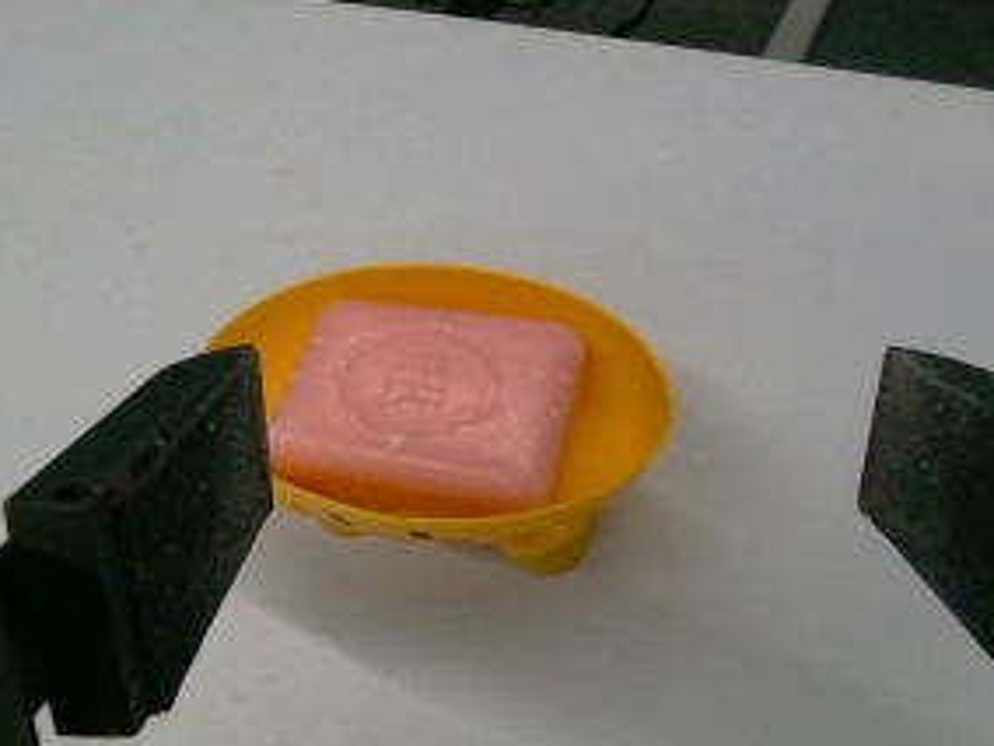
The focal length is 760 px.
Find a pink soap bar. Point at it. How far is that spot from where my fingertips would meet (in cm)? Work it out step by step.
Where the fingertips would meet: pixel (563, 404), depth: about 11.2 cm
Pink soap bar: pixel (425, 411), depth: about 18.9 cm
Ahead = object depth - fingertip depth = 18.9 - 11.2 = 7.7 cm
Right of the fingertips: about -2.8 cm
Down from the fingertips: about 0.6 cm
Distance = sqrt(ahead^2 + right^2 + down^2) = sqrt(7.7^2 + (-2.8)^2 + 0.6^2) = 8.2 cm
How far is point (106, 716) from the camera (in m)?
0.068
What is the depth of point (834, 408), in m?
0.235
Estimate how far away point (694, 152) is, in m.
0.308
